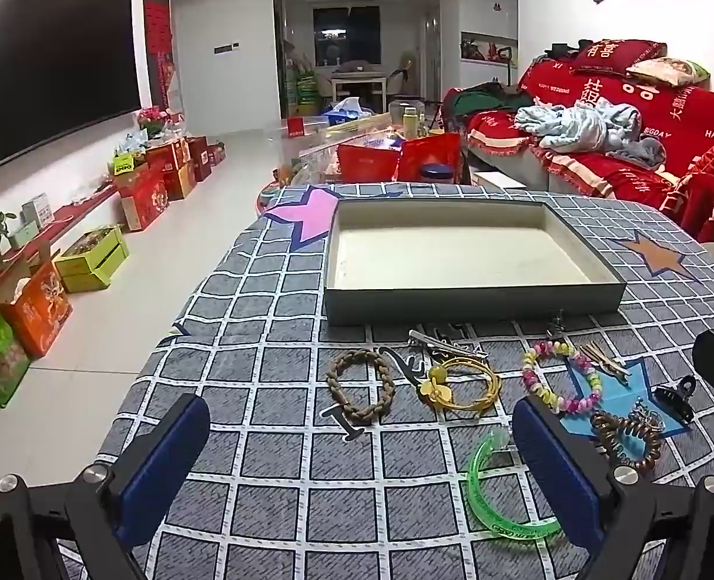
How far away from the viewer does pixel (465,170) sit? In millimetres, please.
~1101 mm
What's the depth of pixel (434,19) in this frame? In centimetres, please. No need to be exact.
~434 cm
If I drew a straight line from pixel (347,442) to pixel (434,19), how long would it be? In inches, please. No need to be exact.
~238 in
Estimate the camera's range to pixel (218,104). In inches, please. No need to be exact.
~165 in
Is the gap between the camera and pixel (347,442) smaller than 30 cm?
yes
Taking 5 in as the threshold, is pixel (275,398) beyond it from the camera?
yes
